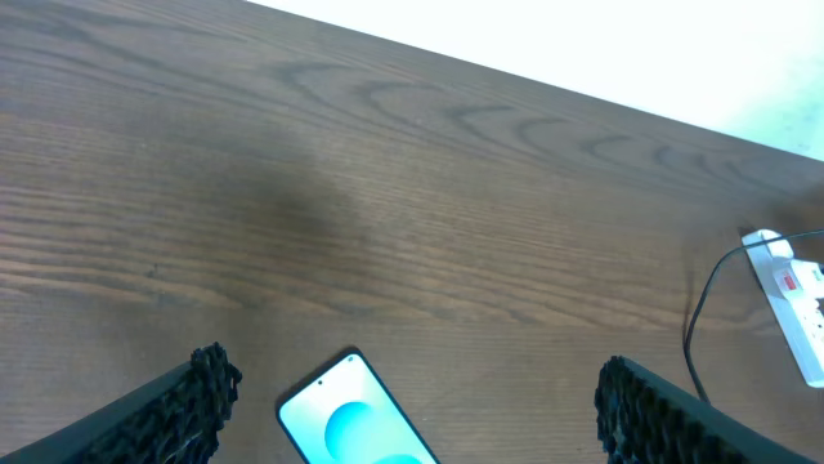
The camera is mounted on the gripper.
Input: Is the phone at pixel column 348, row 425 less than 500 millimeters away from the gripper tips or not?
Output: yes
